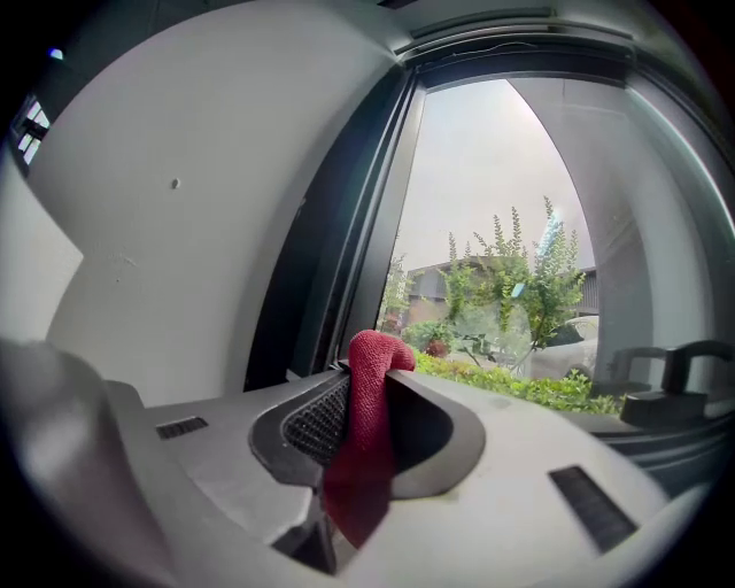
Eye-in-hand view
How far apart, point to point, are the red cloth at (369, 391) and the spot at (330, 134)? (Unit: cm) -> 27.7 cm
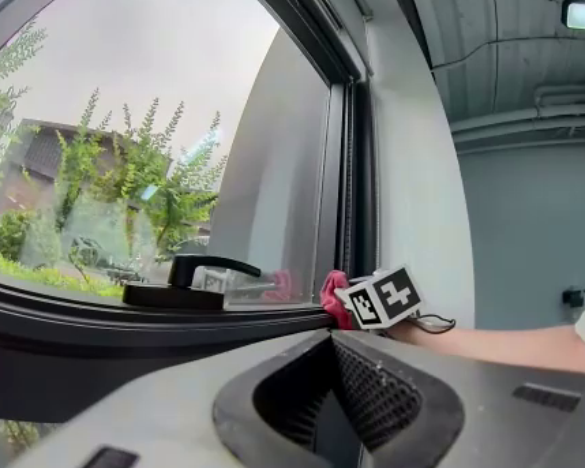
How far apart, point to point, are the spot at (319, 250) and the cloth at (329, 289)? (Unit: cm) -> 10.9 cm
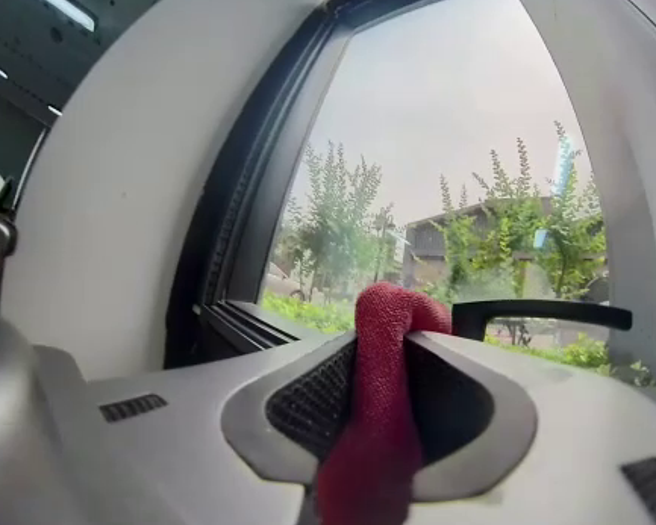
How far apart, point to point, are the black handle at (546, 310) and the spot at (432, 327)? (Unit: cm) -> 8.8 cm
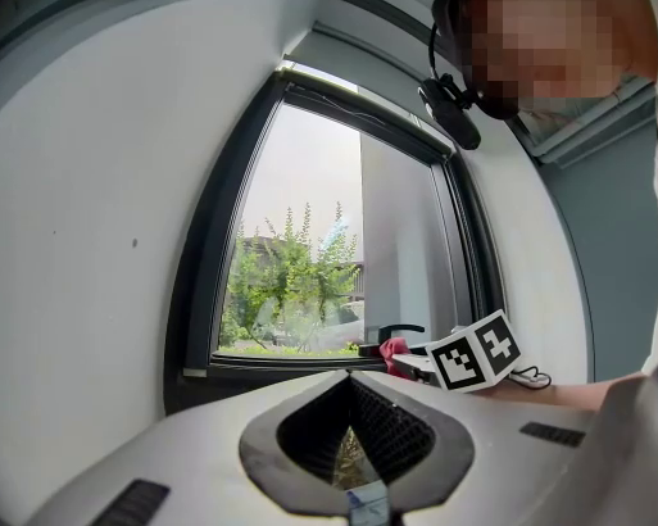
How far apart, point to point, are the spot at (388, 101) and the cloth at (390, 349)? (Unit: cm) -> 77.0 cm
